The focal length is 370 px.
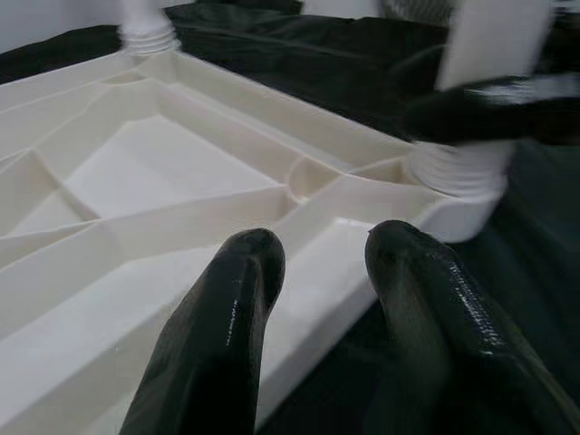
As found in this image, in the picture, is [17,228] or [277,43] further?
[277,43]

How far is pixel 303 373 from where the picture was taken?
0.162 meters

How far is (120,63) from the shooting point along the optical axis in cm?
32.8

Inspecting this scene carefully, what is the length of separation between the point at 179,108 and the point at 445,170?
22.4 centimetres

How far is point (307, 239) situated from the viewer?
7.76 inches

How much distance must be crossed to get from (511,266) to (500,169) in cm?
6.3

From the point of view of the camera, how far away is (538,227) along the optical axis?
0.235 meters

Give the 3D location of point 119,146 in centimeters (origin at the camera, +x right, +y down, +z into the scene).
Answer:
(-14.0, -5.7, 28.8)

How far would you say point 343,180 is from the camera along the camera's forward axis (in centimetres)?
20.4

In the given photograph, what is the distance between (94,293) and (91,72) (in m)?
0.218

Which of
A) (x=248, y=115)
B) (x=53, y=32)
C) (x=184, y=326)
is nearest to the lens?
(x=184, y=326)

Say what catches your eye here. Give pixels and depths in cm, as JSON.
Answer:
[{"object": "corner socket", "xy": [459, 173], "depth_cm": 18.6}]

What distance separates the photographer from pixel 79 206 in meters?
0.222

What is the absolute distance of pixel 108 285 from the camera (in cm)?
18.9

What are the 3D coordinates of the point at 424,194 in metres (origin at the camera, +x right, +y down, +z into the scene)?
(0.070, -0.012, 0.197)

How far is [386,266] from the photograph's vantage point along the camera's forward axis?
8.9 cm

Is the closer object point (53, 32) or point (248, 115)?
point (248, 115)
